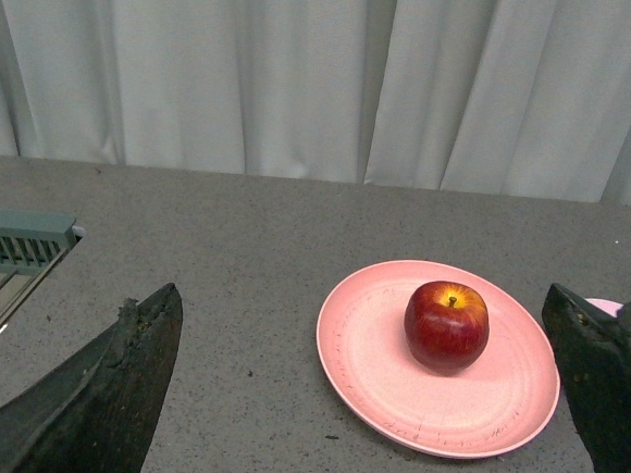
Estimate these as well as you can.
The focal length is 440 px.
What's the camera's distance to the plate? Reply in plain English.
It's about 0.414 m away.
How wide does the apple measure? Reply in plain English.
Something like 0.073 m.
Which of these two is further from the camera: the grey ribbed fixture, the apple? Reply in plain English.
I'd go with the grey ribbed fixture.
